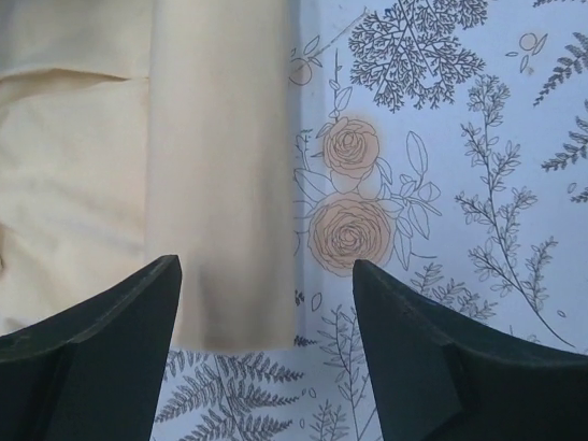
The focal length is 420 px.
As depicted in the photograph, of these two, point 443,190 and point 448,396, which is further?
point 443,190

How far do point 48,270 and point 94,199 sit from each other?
1.69 inches

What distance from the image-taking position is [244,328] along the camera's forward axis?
174 millimetres

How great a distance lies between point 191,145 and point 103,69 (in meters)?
0.07

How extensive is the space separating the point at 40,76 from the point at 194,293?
5.14 inches

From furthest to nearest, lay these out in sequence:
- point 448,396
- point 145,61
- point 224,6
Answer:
1. point 145,61
2. point 224,6
3. point 448,396

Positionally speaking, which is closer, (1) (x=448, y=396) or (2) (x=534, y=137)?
(1) (x=448, y=396)

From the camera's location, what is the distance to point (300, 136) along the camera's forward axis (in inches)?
7.85

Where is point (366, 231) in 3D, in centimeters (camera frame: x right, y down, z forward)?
(3.4, 0.5, 20.2)

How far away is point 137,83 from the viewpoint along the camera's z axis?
0.629ft

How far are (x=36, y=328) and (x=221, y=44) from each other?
0.408ft

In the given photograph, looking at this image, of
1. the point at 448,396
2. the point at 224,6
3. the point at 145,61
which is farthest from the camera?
the point at 145,61

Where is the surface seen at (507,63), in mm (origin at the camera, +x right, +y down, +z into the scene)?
(96, -70, 192)

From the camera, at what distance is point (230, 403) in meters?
0.21

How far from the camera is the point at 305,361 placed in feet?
0.68

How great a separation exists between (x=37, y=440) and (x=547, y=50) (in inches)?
8.95

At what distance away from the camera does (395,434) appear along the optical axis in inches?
4.13

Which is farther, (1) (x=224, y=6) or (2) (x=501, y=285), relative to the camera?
(2) (x=501, y=285)

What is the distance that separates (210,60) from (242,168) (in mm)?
44

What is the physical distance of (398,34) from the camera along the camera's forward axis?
0.635 feet

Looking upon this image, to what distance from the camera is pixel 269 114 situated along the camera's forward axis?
0.563 ft

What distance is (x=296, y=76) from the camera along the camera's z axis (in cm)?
19.7

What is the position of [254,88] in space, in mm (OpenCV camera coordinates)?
(-16, -53, 168)
